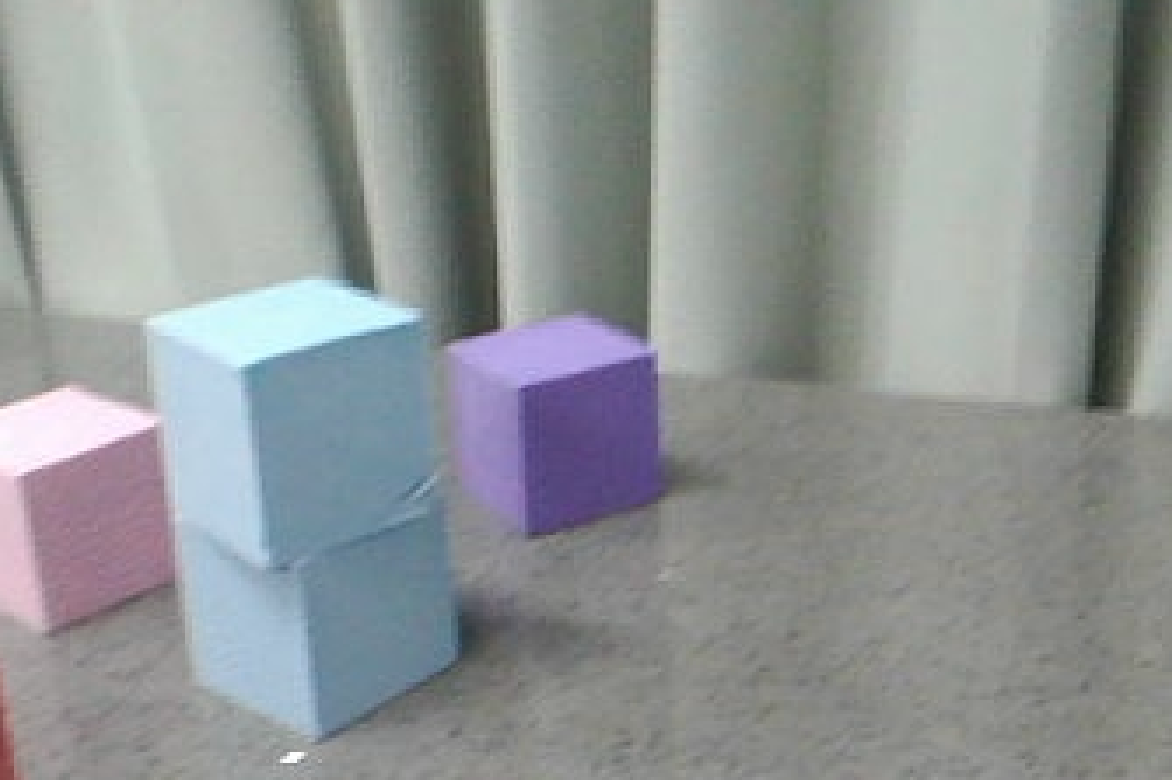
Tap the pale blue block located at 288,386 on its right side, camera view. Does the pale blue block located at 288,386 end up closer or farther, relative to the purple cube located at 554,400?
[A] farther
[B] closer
[A] farther
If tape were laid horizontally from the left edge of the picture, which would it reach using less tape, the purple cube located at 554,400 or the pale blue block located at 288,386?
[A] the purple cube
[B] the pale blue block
[B] the pale blue block
